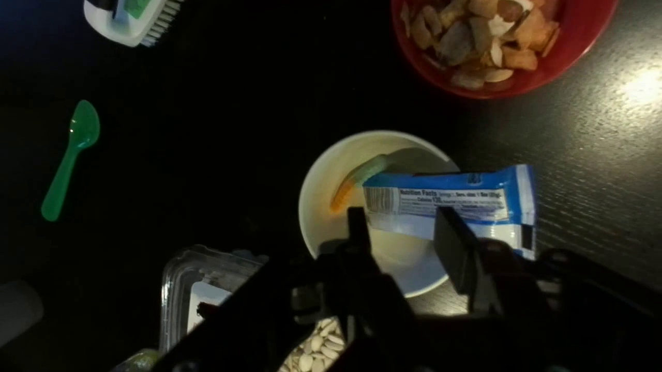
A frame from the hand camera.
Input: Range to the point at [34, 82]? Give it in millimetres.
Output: 393
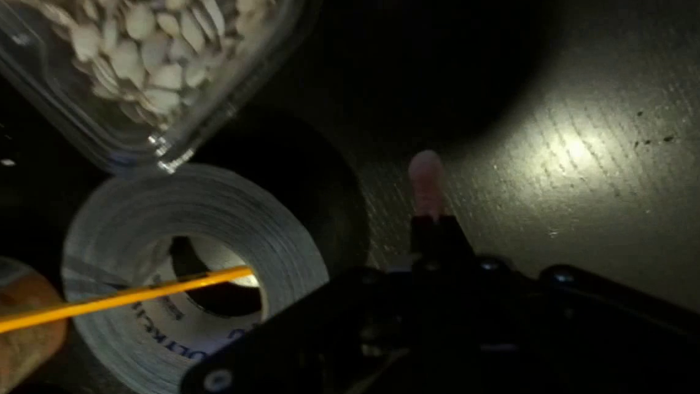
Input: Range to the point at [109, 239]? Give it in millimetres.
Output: 244
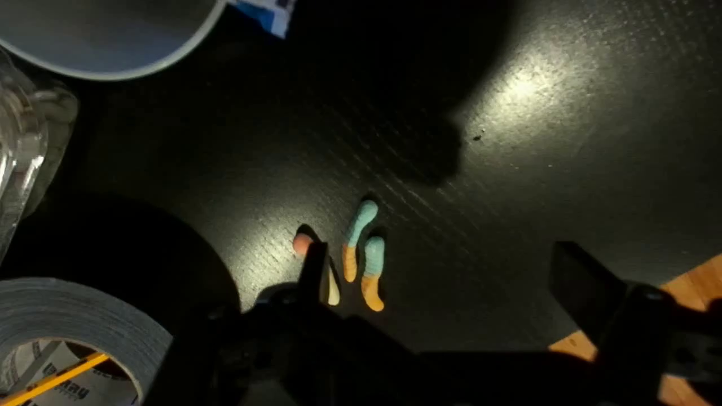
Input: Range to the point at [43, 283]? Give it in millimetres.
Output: 211
